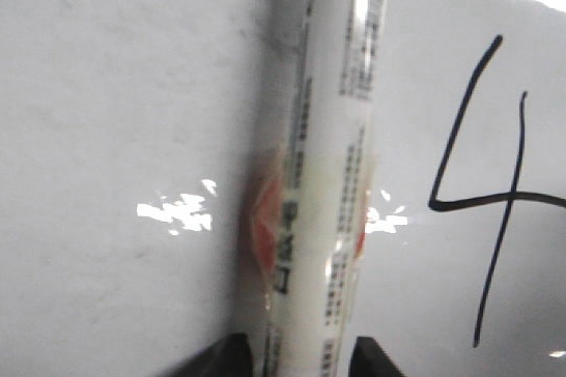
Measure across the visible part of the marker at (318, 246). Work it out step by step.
Actual size ≈ 1.8 cm
Edge pixels: (276, 241), (359, 252)
Size in the image = √((359 − 276)² + (252 − 241)²) = 84 px
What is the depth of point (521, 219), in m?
0.163
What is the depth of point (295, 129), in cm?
10.2
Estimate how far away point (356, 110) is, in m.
0.100
